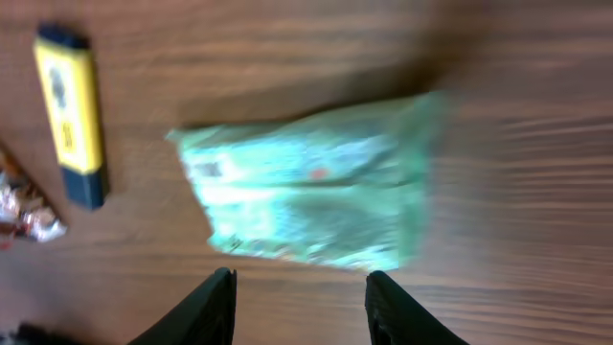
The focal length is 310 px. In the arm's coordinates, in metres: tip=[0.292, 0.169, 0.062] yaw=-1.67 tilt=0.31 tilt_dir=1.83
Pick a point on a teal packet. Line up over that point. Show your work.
Teal packet: pixel (309, 185)
Going straight down, the gripper lands at: (335, 200)
Offset right in the image ~ -0.012 m
Offset up in the image ~ 0.005 m
Image right, in the arm's axes = (cos(yaw), sin(yaw)) = (cos(-1.67), sin(-1.67)) = (-0.099, -0.995)
Image up, in the arm's axes = (-sin(yaw), cos(yaw)) = (0.995, -0.099)
Move = offset right * image right + offset up * image up = -0.012 * (-0.099, -0.995) + 0.005 * (0.995, -0.099) = (0.006, 0.011) m
Goal = tip + move = (0.292, 0.169) + (0.006, 0.011) = (0.298, 0.180) m
Distance to move = sqrt(0.006**2 + 0.011**2) = 0.013 m
Lined up before moving (within 0.02 m)? 0.013 < 0.02, so yes
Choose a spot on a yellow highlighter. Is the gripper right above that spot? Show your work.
Yellow highlighter: pixel (64, 61)
Going straight down, the gripper lands at: (335, 200)
Offset right in the image ~ -0.147 m
Offset up in the image ~ 0.046 m
Image right, in the arm's axes = (cos(yaw), sin(yaw)) = (cos(-1.67), sin(-1.67)) = (-0.099, -0.995)
Image up, in the arm's axes = (-sin(yaw), cos(yaw)) = (0.995, -0.099)
Move = offset right * image right + offset up * image up = -0.147 * (-0.099, -0.995) + 0.046 * (0.995, -0.099) = (0.060, 0.142) m
Goal = tip + move = (0.292, 0.169) + (0.060, 0.142) = (0.352, 0.311) m
Distance to move = sqrt(0.060**2 + 0.142**2) = 0.154 m
Lined up (within 0.02 m)? 0.154 >= 0.02, so no
